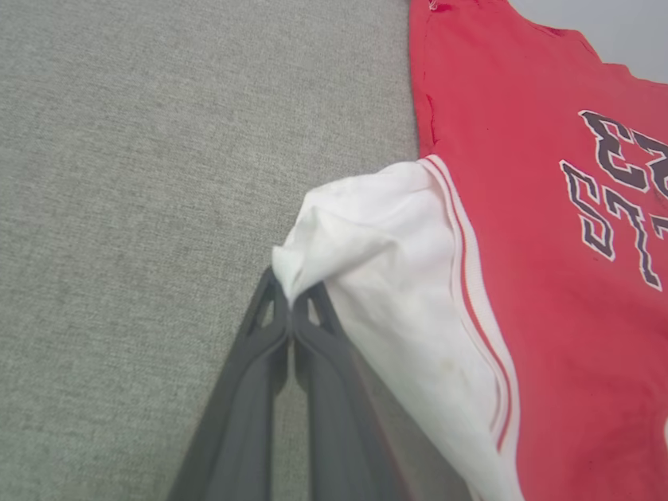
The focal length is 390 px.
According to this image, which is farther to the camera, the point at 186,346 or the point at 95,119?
the point at 95,119

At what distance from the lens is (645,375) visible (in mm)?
186

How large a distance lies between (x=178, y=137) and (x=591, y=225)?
0.227m

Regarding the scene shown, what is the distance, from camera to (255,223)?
6.47 inches

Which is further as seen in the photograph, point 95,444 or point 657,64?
point 657,64

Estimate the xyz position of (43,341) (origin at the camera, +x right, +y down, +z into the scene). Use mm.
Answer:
(-97, 30, 121)

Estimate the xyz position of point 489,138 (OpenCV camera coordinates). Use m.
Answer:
(0.094, -0.068, 0.242)

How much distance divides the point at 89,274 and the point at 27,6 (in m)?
0.171

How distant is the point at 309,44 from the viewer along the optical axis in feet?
0.802

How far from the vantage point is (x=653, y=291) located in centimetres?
21.2

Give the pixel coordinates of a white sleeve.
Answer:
(378, 243)

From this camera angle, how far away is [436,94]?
0.249 meters

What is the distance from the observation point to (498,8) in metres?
0.354

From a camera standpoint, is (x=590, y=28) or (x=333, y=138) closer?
(x=333, y=138)

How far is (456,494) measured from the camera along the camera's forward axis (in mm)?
134

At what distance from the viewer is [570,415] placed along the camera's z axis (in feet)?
0.543

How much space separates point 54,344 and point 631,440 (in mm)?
229

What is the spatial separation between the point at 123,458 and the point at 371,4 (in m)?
0.348
